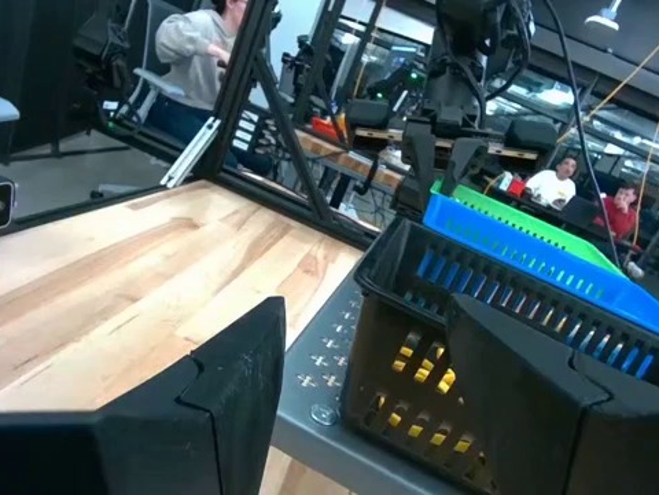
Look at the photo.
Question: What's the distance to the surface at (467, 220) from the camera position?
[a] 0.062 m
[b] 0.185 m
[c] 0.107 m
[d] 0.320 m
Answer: [d] 0.320 m

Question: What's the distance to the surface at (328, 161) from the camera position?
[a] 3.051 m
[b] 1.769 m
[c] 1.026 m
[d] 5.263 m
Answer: [b] 1.769 m

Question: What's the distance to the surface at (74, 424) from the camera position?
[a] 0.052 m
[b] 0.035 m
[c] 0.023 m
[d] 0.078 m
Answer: [b] 0.035 m

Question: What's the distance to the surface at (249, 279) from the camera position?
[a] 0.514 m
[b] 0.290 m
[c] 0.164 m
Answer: [a] 0.514 m

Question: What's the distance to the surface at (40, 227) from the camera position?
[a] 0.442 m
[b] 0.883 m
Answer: [a] 0.442 m

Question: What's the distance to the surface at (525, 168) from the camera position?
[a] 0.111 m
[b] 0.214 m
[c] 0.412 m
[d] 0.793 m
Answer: [c] 0.412 m

